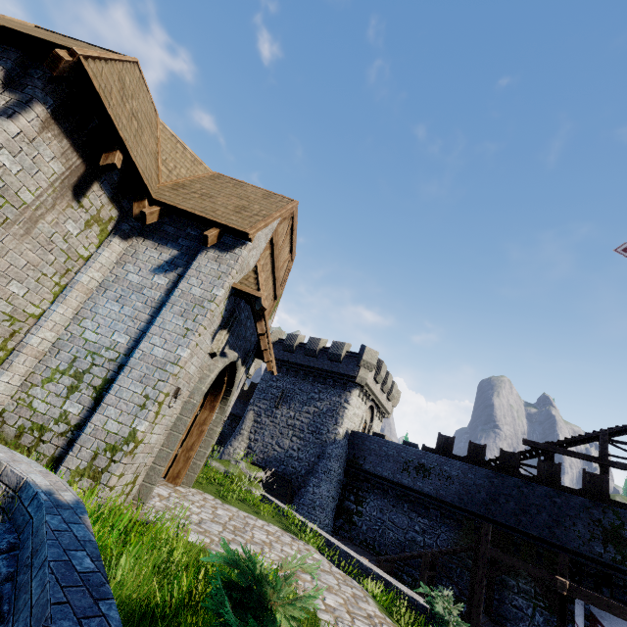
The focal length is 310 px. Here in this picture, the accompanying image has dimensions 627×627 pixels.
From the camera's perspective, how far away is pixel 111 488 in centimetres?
530

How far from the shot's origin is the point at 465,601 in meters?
17.3

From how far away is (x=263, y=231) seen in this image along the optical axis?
799cm

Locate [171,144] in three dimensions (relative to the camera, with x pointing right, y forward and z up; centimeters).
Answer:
(-425, 942, 508)

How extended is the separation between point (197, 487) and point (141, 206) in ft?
28.0

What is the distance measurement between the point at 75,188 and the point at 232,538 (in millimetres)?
7886

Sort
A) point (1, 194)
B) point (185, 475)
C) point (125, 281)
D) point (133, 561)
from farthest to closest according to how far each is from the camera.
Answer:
point (185, 475), point (125, 281), point (1, 194), point (133, 561)

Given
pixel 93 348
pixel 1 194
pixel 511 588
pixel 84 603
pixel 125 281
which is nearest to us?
pixel 84 603

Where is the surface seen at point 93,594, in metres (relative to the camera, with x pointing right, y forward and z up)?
(-1.60, 2.28, -2.04)

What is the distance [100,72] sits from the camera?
5531mm

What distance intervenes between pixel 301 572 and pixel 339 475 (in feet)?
60.5

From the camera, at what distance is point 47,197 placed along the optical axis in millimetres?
5602

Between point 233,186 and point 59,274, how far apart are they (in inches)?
215

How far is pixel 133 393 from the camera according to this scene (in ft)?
19.4

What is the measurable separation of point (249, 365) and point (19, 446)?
7.23 metres

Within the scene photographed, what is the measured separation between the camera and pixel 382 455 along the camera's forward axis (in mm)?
23578

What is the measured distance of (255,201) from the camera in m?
9.22

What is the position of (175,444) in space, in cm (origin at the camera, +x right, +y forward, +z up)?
(-304, 692, -289)

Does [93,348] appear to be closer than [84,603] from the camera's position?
No

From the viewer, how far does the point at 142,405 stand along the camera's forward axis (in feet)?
19.2

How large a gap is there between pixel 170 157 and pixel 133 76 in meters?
1.97

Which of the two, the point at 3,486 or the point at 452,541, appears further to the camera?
the point at 452,541

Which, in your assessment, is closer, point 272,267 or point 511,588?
point 272,267
